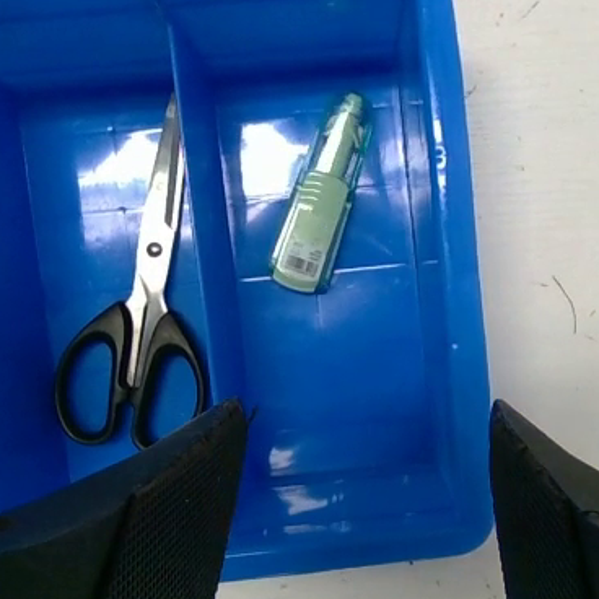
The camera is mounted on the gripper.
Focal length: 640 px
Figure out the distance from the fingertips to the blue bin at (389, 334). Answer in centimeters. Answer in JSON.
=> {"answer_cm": 13.3}
